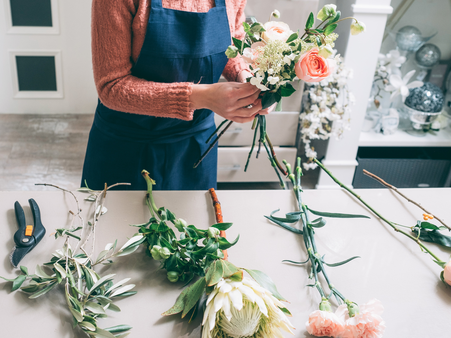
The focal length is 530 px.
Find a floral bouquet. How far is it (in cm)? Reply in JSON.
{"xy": [284, 64], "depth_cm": 114.1}
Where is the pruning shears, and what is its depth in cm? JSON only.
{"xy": [25, 232], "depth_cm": 113.9}
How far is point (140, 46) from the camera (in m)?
1.391
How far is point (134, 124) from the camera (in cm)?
152.7
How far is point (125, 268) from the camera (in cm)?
110.8
